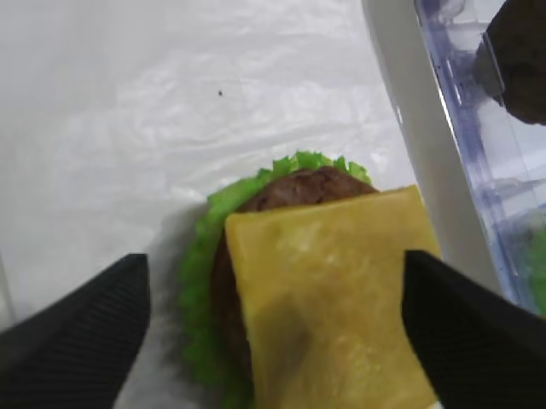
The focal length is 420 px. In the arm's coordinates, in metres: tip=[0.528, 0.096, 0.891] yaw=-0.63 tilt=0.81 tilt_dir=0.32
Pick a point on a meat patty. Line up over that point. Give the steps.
Meat patty: pixel (328, 183)
Where the gripper would land: (244, 283)
Gap right in the image ~ 0.038 m
Gap up in the image ~ 0.038 m
Image right, in the arm's axes = (cos(yaw), sin(yaw)) = (cos(-0.63), sin(-0.63)) = (0.808, -0.589)
Image up, in the arm's axes = (-sin(yaw), cos(yaw)) = (0.589, 0.808)
Move = gap right * image right + gap up * image up = 0.038 * (0.808, -0.589) + 0.038 * (0.589, 0.808) = (0.053, 0.008) m
New position = tip + move = (0.528, 0.096) + (0.053, 0.008) = (0.581, 0.104) m
Length of the move = sqrt(0.053**2 + 0.008**2) = 0.054 m
Lined up before moving (within 0.02 m)? 0.054 >= 0.02, so no
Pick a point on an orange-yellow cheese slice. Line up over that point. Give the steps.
Orange-yellow cheese slice: pixel (319, 268)
Where the gripper would land: (244, 283)
Gap right in the image ~ 0.029 m
Gap up in the image ~ 0.005 m
Image right, in the arm's axes = (cos(yaw), sin(yaw)) = (cos(-0.63), sin(-0.63)) = (0.808, -0.589)
Image up, in the arm's axes = (-sin(yaw), cos(yaw)) = (0.589, 0.808)
Move = gap right * image right + gap up * image up = 0.029 * (0.808, -0.589) + 0.005 * (0.589, 0.808) = (0.026, -0.013) m
New position = tip + move = (0.528, 0.096) + (0.026, -0.013) = (0.554, 0.083) m
Length of the move = sqrt(0.026**2 + (-0.013)**2) = 0.029 m
Lined up before moving (within 0.02 m)? 0.029 >= 0.02, so no
